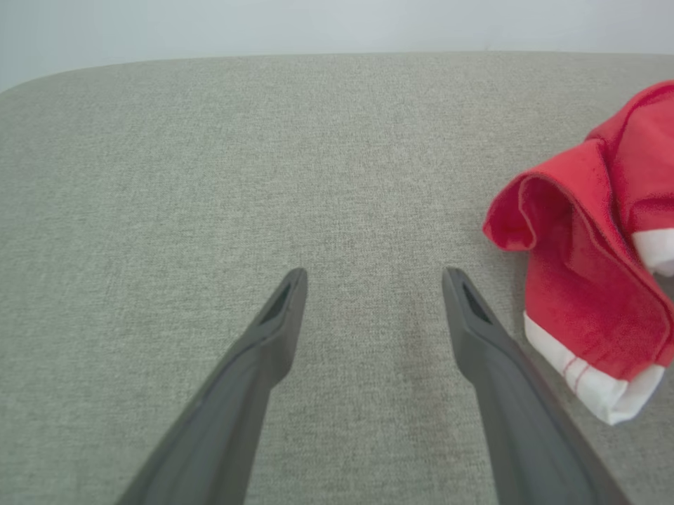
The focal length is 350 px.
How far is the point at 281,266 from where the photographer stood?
0.513 feet

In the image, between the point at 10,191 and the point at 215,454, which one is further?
the point at 10,191

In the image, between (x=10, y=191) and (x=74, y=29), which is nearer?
(x=10, y=191)

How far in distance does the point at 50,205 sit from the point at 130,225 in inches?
2.18

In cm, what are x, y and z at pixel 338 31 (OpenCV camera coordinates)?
(0.2, -26.3, 40.0)

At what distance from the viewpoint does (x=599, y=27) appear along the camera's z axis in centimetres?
38.0

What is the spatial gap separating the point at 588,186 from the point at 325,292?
10.3cm

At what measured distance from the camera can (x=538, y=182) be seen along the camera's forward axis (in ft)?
0.36

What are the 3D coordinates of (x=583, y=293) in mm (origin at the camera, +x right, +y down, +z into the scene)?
(85, 14, 110)

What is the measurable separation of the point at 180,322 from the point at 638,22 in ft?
1.94

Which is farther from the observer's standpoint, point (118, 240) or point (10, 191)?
point (10, 191)

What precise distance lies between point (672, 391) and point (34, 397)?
24.4 cm

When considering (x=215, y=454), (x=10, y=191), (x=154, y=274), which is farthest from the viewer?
(x=10, y=191)

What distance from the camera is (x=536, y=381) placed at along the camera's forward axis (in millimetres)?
61

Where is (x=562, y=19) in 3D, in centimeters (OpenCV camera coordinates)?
(27.4, -28.6, 37.8)

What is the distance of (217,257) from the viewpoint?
6.41 inches

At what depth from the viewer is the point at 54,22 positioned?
396mm

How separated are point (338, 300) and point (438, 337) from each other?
0.142 ft

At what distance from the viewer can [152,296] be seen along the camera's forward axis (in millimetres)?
155

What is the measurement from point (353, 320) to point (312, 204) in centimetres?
6.5

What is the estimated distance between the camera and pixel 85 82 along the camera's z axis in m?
0.28

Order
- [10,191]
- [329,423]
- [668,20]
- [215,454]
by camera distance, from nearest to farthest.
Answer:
[215,454] < [329,423] < [10,191] < [668,20]

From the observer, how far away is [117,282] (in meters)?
0.16
